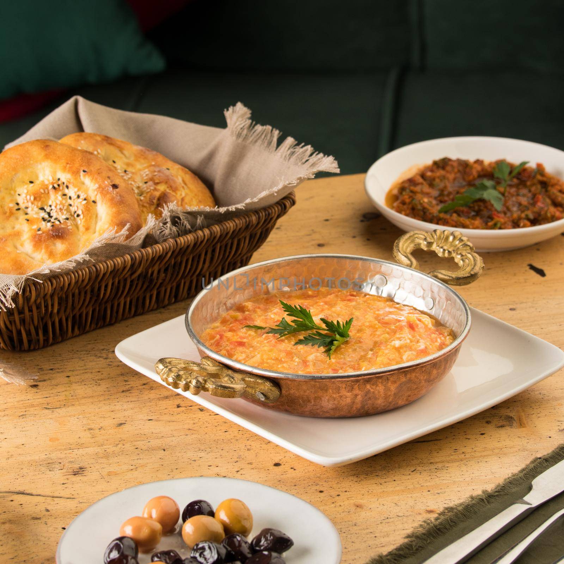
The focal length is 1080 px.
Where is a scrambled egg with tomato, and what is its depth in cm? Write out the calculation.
Position in the image: (358, 354)
Endpoints: (202, 335), (451, 333)
Span in pixels = √((451 - 202)² + (335 - 333)²) = 249 px
Physical span ≈ 16.1 cm
Distance = focal length × physical span / span in pixels = 1080 × 16.1 / 249 = 69.8 cm
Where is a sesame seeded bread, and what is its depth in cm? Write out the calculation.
Position in the image: (146, 173)
Endpoints: (67, 135), (213, 206)
Span in pixels = √((213 - 67)² + (206 - 135)²) = 162 px
Physical span ≈ 13.1 cm
Distance = focal length × physical span / span in pixels = 1080 × 13.1 / 162 = 87.3 cm
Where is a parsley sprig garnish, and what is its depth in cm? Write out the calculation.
Position in the image: (309, 325)
Endpoints: (245, 325), (348, 337)
Span in pixels = √((348 - 245)² + (337 - 325)²) = 104 px
Physical span ≈ 6.7 cm
Distance = focal length × physical span / span in pixels = 1080 × 6.7 / 104 = 69.6 cm
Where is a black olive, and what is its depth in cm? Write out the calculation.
Position in the image: (272, 541)
Endpoints: (251, 540), (293, 542)
Span in pixels = √((293 - 251)² + (542 - 540)²) = 42 px
Physical span ≈ 2.2 cm
Distance = focal length × physical span / span in pixels = 1080 × 2.2 / 42 = 56.6 cm
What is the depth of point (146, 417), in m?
0.71
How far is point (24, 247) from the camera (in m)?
0.78
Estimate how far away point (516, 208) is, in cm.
97.1
